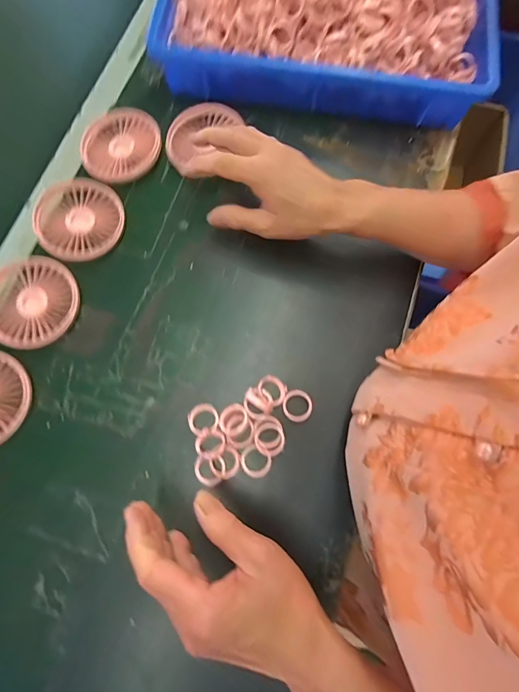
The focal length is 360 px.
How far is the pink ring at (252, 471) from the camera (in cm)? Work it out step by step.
Endpoints: (255, 444), (255, 478)
Physical span ≈ 3.2 cm
Span in pixels = 478 - 444 = 34 px
Depth = focal length * physical span / span in pixels = 360 * 3.2 / 34 = 33.9 cm
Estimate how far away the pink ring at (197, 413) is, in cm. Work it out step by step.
Endpoints: (188, 425), (218, 412)
Physical span ≈ 3.0 cm
Span in pixels = sqrt((218 - 188)^2 + (425 - 412)^2) = 33 px
Depth = focal length * physical span / span in pixels = 360 * 3.0 / 33 = 32.7 cm
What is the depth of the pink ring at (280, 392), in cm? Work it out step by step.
Endpoints: (262, 377), (282, 401)
Physical span ≈ 3.0 cm
Span in pixels = sqrt((282 - 262)^2 + (401 - 377)^2) = 31 px
Depth = focal length * physical span / span in pixels = 360 * 3.0 / 31 = 34.8 cm
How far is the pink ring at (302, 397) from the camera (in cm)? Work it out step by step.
Endpoints: (297, 389), (297, 423)
Physical span ≈ 3.2 cm
Span in pixels = 423 - 389 = 34 px
Depth = focal length * physical span / span in pixels = 360 * 3.2 / 34 = 33.9 cm
